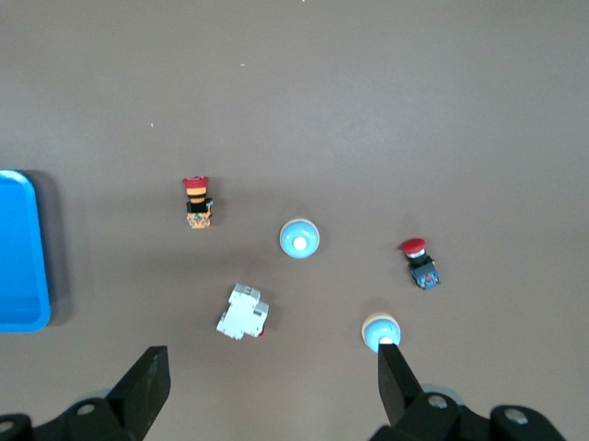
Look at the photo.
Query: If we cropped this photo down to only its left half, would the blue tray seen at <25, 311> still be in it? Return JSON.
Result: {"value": "yes"}
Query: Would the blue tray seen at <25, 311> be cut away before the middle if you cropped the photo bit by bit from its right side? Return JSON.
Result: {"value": "no"}
